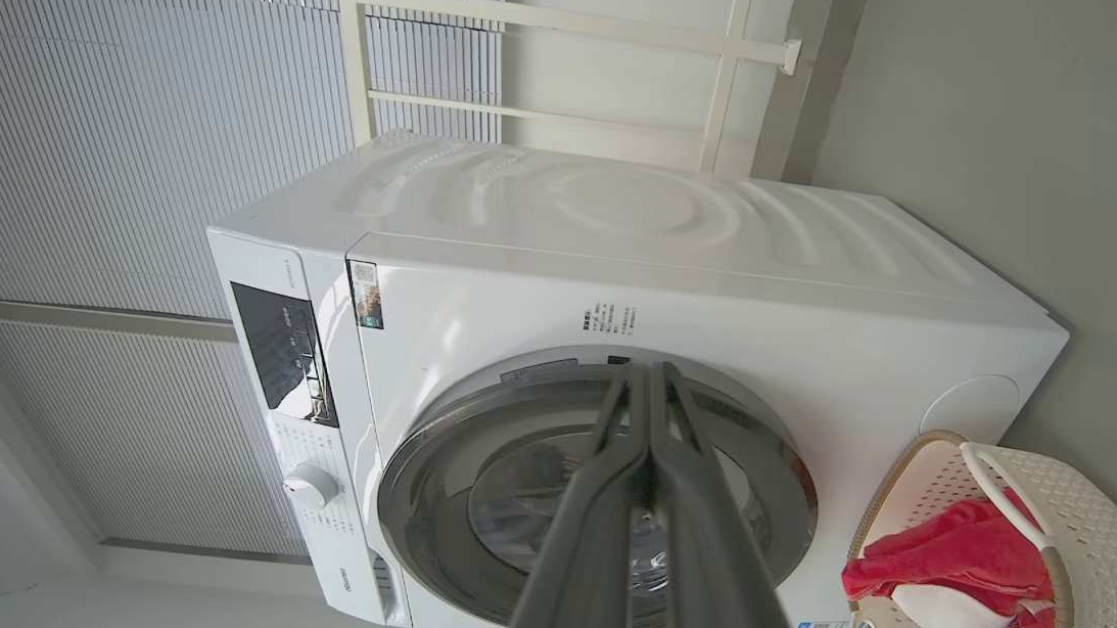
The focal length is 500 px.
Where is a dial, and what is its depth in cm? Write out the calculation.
Location: (311, 485)
Edge pixels: (294, 467), (326, 504)
Span in pixels = sqrt((326 - 294)^2 + (504 - 467)^2) = 49 px
Actual span: about 5.8 cm
Distance from the camera = focal length * actual span / span in pixels = 500 * 5.8 / 49 = 59.2 cm
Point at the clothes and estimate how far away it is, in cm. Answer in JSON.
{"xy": [950, 561], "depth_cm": 47.8}
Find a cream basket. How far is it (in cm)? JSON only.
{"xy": [1104, 550], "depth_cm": 38.7}
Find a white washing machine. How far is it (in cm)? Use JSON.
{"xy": [696, 264], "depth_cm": 52.6}
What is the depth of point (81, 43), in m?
1.296
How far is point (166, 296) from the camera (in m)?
1.691
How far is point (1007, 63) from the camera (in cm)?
65.5
